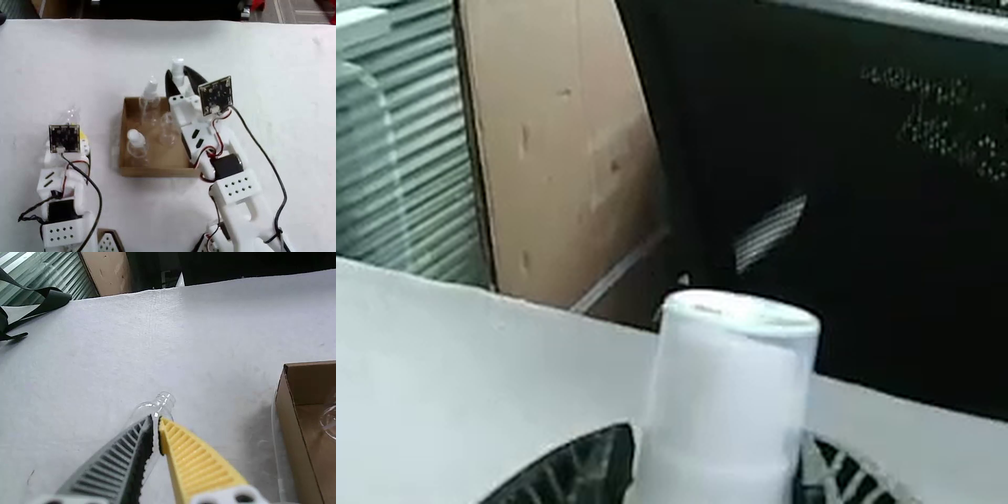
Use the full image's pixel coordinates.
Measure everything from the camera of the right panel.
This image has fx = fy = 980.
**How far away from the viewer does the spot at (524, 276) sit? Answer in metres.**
approx. 1.339 metres

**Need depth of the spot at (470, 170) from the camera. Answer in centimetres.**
approx. 128.7 centimetres

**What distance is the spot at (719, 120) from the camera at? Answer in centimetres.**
approx. 54.2 centimetres

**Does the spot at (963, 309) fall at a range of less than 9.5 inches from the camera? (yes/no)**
no

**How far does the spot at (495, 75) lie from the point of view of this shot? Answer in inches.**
approx. 47.3 inches

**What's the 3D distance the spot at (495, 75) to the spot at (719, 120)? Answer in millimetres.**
approx. 712 millimetres

